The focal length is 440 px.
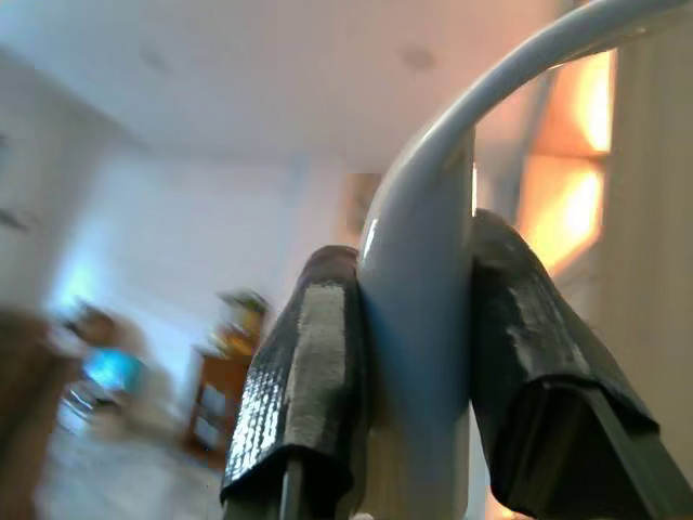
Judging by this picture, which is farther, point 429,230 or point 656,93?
point 656,93

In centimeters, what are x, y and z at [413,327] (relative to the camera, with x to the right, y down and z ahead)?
(1.1, 1.2, 7.2)

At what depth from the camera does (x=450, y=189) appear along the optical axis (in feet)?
0.227

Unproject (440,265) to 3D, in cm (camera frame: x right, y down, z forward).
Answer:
(1.6, 0.2, 7.0)

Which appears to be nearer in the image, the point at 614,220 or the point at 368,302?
the point at 368,302

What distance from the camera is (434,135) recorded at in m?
0.068

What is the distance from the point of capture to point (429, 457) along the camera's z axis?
78mm

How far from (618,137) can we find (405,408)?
96.2 cm

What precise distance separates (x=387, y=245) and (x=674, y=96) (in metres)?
0.991

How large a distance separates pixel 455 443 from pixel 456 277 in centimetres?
3.1

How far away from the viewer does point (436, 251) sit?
0.228ft

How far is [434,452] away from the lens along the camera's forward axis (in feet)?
0.256

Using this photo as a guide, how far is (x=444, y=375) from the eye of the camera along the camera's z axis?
74mm

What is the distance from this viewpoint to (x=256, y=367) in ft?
0.201

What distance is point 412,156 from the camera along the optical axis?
0.228 feet

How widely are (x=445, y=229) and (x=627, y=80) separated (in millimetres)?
989

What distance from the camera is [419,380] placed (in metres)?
0.074

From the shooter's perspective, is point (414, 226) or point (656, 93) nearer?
point (414, 226)

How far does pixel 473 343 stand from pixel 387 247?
0.021m

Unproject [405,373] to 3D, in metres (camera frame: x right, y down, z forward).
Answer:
(0.011, 0.020, 0.074)
